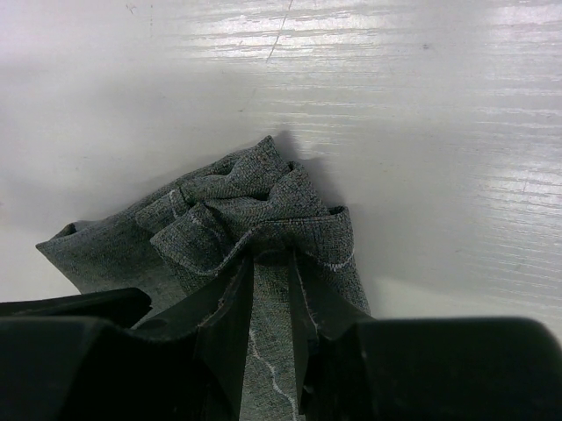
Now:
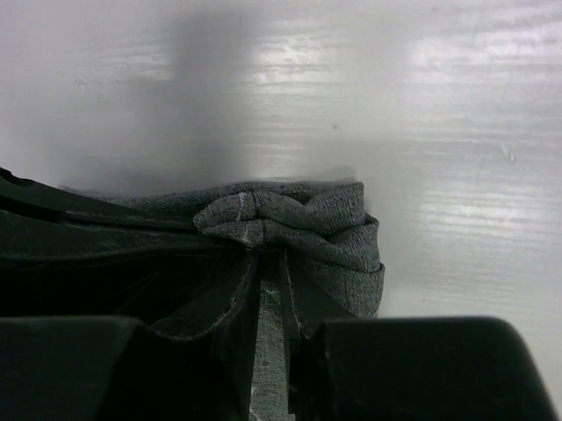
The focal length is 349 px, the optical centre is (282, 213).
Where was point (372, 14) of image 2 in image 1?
out of view
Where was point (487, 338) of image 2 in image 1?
on the gripper
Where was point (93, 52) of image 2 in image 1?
out of view
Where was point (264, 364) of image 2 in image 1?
hidden
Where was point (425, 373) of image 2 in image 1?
on the gripper
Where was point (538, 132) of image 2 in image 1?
out of view
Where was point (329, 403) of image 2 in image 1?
on the gripper
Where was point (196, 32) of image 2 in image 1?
out of view
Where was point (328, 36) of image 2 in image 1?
out of view
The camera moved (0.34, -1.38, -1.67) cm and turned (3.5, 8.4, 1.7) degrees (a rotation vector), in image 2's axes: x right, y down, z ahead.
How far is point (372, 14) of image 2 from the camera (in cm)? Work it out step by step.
Match in image 1: out of view, so can't triangulate
Estimated depth ≈ 11.3 cm
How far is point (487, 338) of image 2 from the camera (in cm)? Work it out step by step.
Match in image 1: it moves with the camera, so can't triangulate
Estimated depth ≈ 3.3 cm
